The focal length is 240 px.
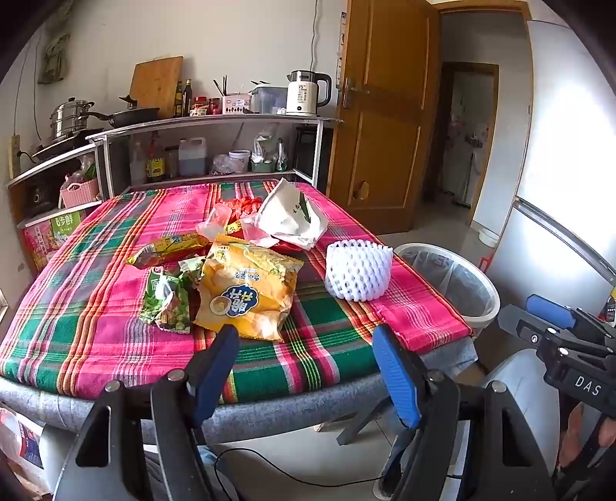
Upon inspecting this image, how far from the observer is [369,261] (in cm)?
22.8

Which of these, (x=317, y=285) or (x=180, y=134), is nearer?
(x=317, y=285)

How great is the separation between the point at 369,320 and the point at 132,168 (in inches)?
52.59

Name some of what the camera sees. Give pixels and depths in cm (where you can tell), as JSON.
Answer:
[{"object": "refrigerator", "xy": [570, 174]}, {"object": "crumpled white paper bag", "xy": [293, 218], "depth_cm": 27.8}, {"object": "plaid-covered table", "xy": [96, 328]}, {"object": "white foam fruit net", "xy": [358, 270]}, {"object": "metal shelf", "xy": [215, 117], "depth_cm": 78.3}, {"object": "yellow snack bag", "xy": [248, 289], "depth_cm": 22.6}]

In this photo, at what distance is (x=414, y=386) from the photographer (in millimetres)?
67

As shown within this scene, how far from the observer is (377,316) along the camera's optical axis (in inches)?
8.81

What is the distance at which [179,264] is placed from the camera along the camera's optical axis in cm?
24.8

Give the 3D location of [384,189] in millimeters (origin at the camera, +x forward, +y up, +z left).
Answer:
(1426, 493, -521)

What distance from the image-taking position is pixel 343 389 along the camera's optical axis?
0.16 metres

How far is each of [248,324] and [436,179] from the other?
3225 mm

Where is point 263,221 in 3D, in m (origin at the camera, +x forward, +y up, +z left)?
(0.289, 0.054, 0.052)

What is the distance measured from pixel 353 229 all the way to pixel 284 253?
0.514 ft

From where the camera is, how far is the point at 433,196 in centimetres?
270.9

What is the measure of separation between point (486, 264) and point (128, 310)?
1443 mm

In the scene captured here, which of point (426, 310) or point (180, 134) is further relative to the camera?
point (180, 134)

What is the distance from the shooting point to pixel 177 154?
1058 millimetres

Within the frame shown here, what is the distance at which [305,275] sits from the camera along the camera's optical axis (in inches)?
10.93

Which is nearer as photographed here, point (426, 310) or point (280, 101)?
point (426, 310)
